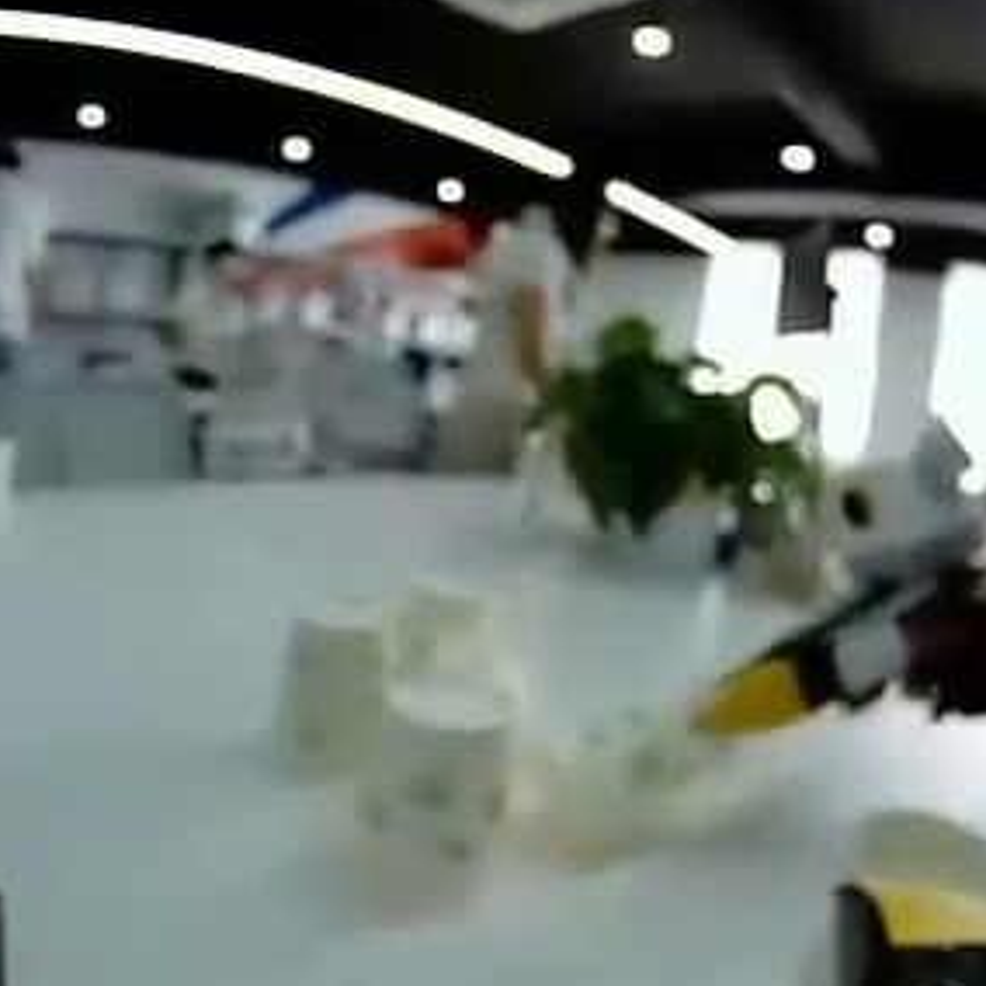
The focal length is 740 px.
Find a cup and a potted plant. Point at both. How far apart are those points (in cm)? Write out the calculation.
Cup: at (439, 789), depth ≈ 26.9 cm
Potted plant: at (661, 439), depth ≈ 79.7 cm
Offset in the image plane ≈ 37.0 cm
Depth offset = 79.7 − 26.9 = 52.8 cm
Distance = √(offset in the image plane² + depth offset²) = √(37.0² + 52.8²) = 64.5 cm
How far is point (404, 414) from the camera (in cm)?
270.8
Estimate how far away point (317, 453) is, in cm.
261.2
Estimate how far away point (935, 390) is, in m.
4.118
